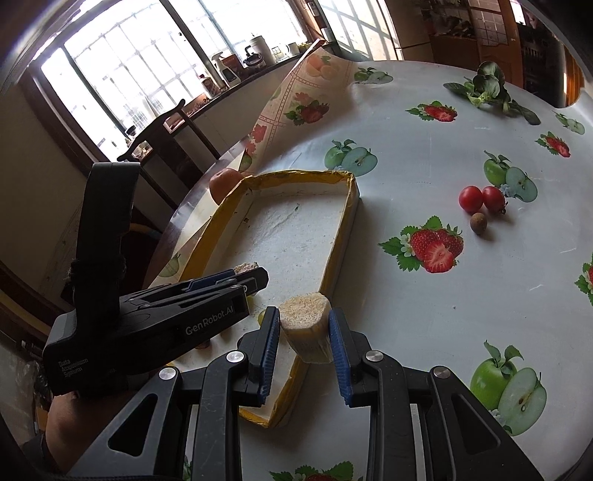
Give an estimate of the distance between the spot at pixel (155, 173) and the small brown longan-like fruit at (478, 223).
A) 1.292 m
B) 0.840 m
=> A
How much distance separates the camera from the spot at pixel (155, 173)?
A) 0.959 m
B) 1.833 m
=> A
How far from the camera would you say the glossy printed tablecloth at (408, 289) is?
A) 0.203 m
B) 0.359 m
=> A
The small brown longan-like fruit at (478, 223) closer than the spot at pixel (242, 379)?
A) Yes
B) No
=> B
